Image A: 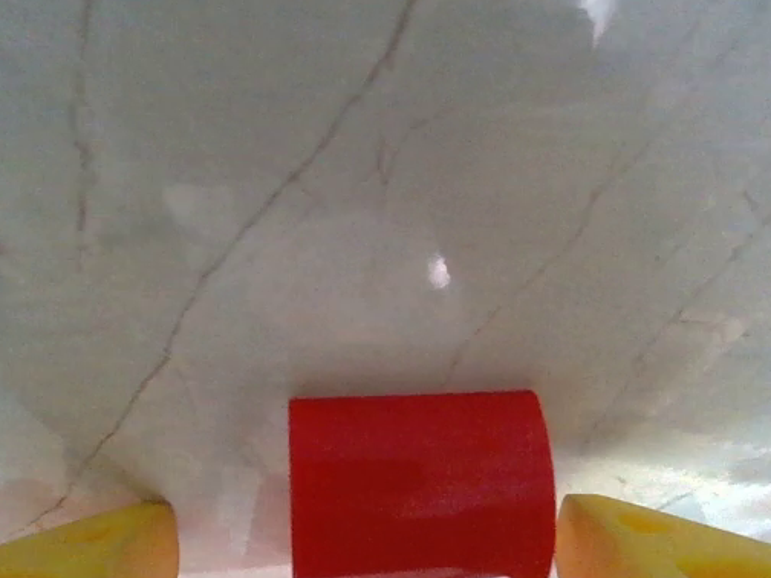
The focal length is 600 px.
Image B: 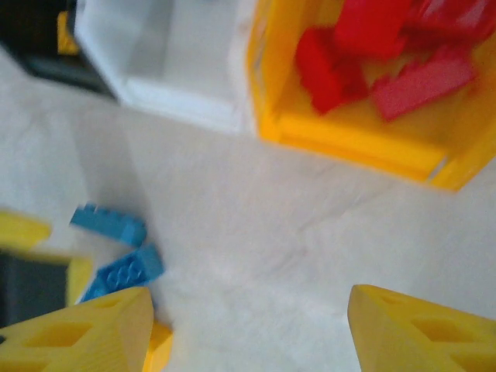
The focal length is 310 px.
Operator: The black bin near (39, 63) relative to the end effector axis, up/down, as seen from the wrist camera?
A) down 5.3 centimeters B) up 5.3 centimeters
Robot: B)
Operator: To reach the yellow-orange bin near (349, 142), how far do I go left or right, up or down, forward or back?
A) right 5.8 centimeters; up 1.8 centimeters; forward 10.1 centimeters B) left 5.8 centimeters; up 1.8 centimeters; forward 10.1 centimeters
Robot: A)
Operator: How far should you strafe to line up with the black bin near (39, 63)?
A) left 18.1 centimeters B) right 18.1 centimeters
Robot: A)
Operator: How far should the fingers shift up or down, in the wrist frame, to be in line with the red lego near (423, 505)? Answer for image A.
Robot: Up 2.0 centimeters
